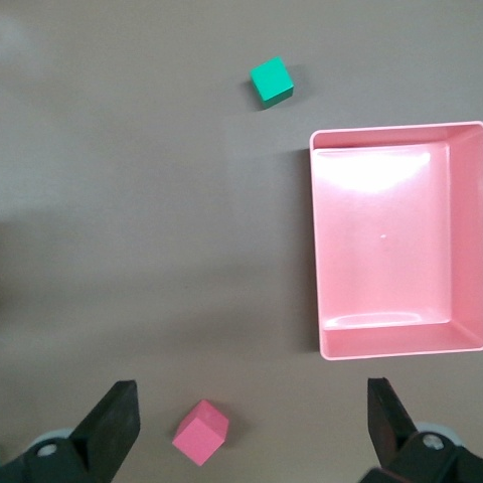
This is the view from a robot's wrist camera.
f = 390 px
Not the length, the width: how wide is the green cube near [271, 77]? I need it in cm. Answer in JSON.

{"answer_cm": 5.1}

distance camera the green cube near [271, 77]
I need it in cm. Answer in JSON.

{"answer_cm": 57.0}

